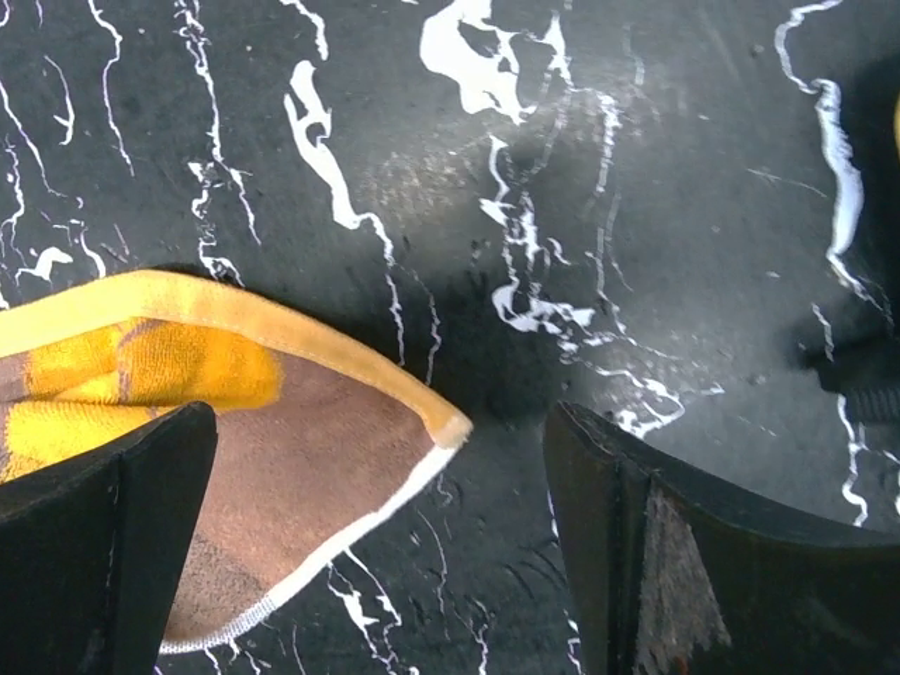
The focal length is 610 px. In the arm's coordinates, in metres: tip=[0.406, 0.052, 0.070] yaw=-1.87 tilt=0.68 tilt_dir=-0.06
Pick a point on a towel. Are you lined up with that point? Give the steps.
Towel: pixel (6, 390)
Where the gripper would land if lowered straight down: (415, 358)
Gap right in the image ≈ -0.153 m
Gap up in the image ≈ -0.017 m
Image right, in the arm's axes = (cos(yaw), sin(yaw)) = (cos(-1.87), sin(-1.87)) = (-0.295, -0.956)
Image up, in the arm's axes = (-sin(yaw), cos(yaw)) = (0.956, -0.295)
Move = gap right × image right + gap up × image up = -0.153 × (-0.295, -0.956) + (-0.017) × (0.956, -0.295) = (0.029, 0.151) m
New position = tip + move = (0.406, 0.052) + (0.029, 0.151) = (0.435, 0.203) m
Distance to move = √(0.029² + 0.151²) = 0.154 m
Lined up (within 0.02 m)? 0.154 ≥ 0.02, so no
